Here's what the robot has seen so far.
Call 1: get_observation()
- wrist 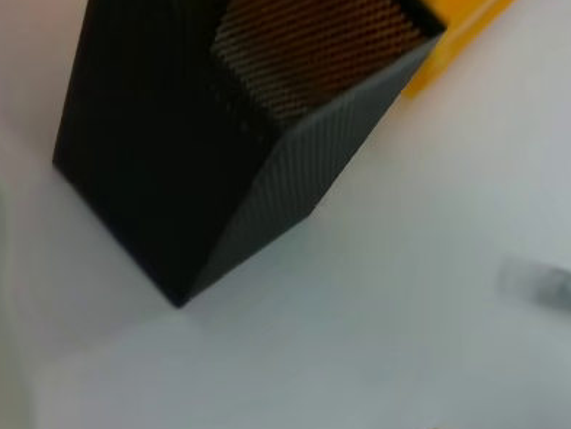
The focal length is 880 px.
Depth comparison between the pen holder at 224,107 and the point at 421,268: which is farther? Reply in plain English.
Probably the point at 421,268.

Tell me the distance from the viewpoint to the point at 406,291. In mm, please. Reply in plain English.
343 millimeters from the camera.

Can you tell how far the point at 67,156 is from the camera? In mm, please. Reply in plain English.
305 millimeters or so.

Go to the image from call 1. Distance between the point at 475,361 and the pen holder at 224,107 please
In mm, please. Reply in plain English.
Just about 164 millimeters.

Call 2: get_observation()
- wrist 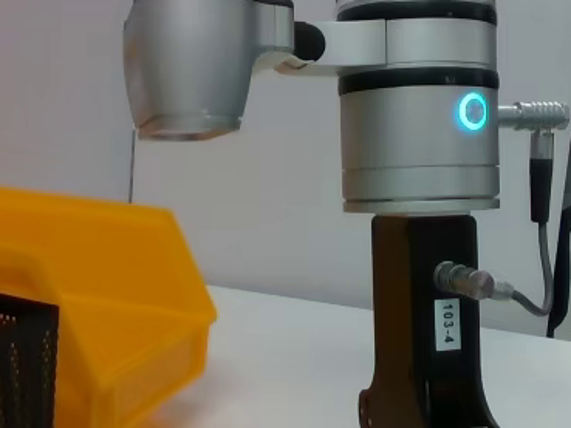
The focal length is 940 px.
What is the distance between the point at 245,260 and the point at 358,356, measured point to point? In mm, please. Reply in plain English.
Roughly 216 millimeters in a straight line.

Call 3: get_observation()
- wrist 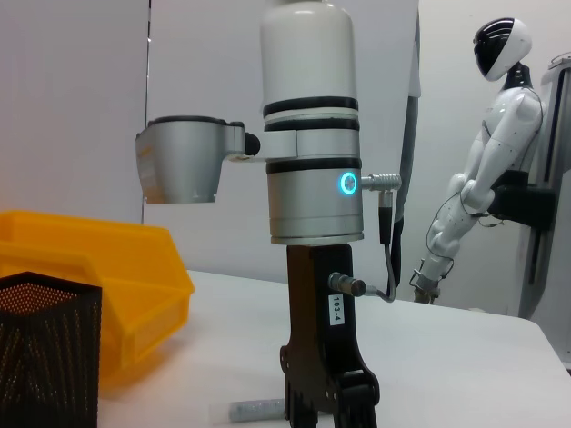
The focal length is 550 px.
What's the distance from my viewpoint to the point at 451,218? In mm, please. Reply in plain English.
That's 1869 millimeters.

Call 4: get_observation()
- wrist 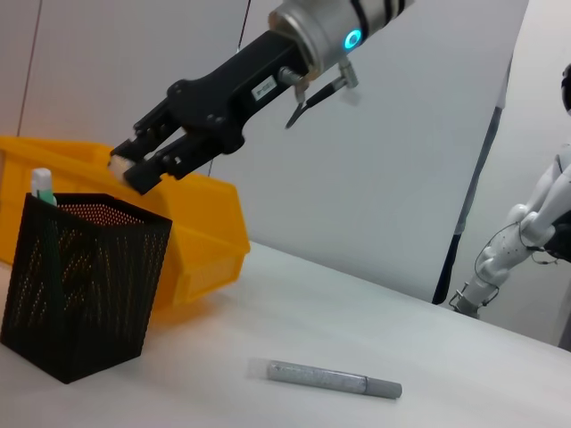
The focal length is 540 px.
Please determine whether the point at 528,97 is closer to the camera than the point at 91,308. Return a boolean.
False

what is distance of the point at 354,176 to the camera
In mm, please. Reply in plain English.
842 millimeters, roughly.

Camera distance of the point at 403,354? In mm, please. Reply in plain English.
I'd say 558 millimeters.

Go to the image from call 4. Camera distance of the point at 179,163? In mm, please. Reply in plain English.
Estimated at 411 millimeters.

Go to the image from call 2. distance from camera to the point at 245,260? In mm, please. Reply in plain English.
Around 889 millimeters.

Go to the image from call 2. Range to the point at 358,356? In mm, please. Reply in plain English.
It's about 705 millimeters away.

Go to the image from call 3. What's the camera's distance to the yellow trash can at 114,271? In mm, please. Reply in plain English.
Depth: 581 millimeters.

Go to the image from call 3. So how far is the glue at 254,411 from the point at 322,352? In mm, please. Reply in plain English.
Looks like 150 millimeters.

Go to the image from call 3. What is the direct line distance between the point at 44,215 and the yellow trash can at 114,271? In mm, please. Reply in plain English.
Around 99 millimeters, point to point.

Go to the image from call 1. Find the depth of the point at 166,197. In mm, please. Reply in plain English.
About 273 millimeters.

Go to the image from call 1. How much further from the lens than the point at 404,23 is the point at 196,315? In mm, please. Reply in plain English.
My estimate is 42 millimeters.

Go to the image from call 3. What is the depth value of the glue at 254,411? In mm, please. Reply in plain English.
Estimated at 437 millimeters.

